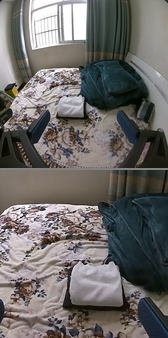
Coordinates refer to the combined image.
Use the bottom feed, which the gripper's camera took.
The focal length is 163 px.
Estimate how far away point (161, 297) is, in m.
0.757
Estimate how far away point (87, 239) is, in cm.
112.8
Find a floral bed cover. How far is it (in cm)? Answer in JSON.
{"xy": [26, 256], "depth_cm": 103.0}
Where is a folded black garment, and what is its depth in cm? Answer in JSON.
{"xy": [67, 300], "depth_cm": 75.2}
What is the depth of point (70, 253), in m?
1.034
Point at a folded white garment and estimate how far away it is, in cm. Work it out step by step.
Location: (96, 285)
Endpoints: (69, 284), (121, 284)
Size in the image = 121 − 69 = 52 px
Real size ≈ 25.0 cm
Depth = focal length × real size ÷ size in the image = 163 × 25.0 ÷ 52 = 78.4 cm
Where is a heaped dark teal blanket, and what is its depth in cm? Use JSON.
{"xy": [162, 240], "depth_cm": 81.9}
